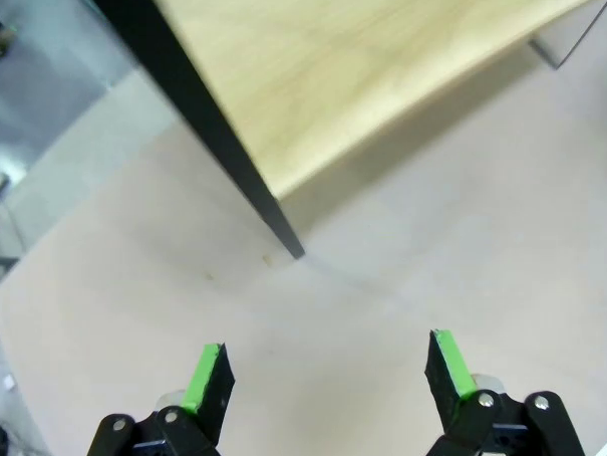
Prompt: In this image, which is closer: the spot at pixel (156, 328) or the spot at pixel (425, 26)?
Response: The spot at pixel (425, 26) is closer.

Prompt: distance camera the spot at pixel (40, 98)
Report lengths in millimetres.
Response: Around 1619 mm.

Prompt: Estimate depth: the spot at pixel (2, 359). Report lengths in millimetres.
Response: Depth: 1247 mm.

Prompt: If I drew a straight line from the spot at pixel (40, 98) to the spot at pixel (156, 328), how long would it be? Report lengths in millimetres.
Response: Around 2062 mm, point to point.

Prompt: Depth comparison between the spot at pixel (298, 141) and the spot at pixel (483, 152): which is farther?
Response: Farther: the spot at pixel (483, 152)

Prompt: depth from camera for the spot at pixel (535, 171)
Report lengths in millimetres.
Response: Around 328 mm.

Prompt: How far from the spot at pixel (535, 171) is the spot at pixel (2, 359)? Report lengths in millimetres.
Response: ~2062 mm

